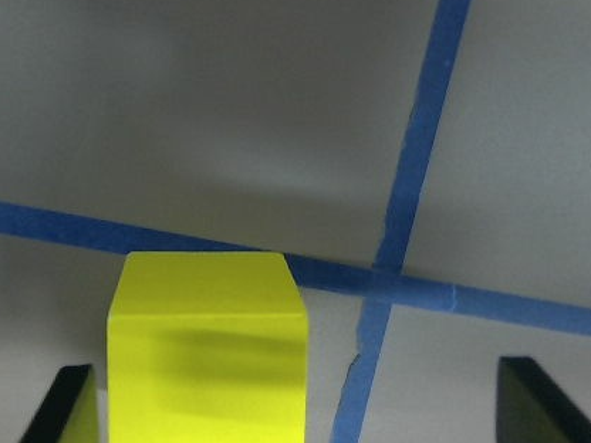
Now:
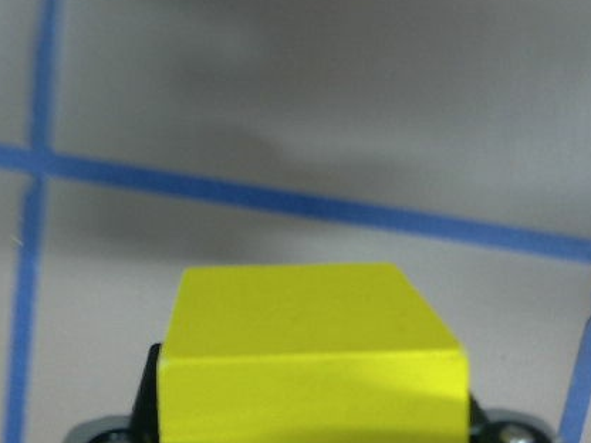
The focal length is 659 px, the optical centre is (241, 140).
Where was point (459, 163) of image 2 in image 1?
[198, 166]
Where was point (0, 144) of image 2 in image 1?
out of view
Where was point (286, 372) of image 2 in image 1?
moved
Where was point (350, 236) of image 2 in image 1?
[58, 255]
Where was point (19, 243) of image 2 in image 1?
out of view
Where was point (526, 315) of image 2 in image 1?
hidden
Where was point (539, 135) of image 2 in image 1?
[295, 134]
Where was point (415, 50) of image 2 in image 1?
[143, 18]
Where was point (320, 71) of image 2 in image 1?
[19, 38]
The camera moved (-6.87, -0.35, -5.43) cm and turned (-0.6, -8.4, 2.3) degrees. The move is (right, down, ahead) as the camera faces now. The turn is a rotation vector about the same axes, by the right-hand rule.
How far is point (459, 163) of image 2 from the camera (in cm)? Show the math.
Same point in image 1: (198, 166)
Lens distortion: small
Without the rotation = (198, 166) rotated by (0.6, 8.4, -2.3) degrees = (296, 159)
Disparity in x = 296 - 459 = -163 px
Pixels from centre = 296 - 241 = 55 px
Depth = (focal length * move right - pixels from centre * move ahead) / disparity = (659 * (-6.87) - 55 * (-5.43)) / (-163) = (-4527.33 - (-298.65)) / (-163) = -4228.68 / (-163) = 25.9 cm
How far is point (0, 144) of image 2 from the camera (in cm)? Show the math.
Same point in image 1: out of view, so can't triangulate
Estimated depth ~ 27.0 cm
